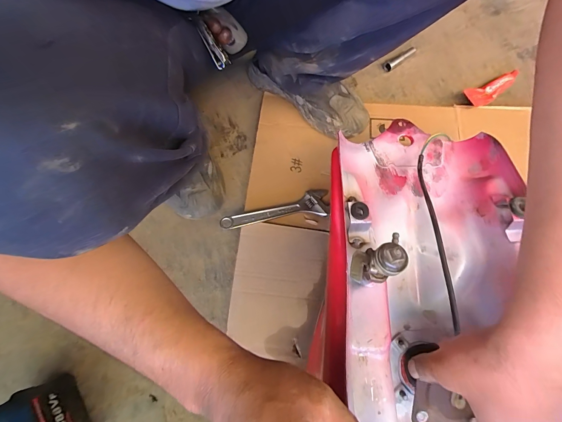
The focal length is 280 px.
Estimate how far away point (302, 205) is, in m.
0.47
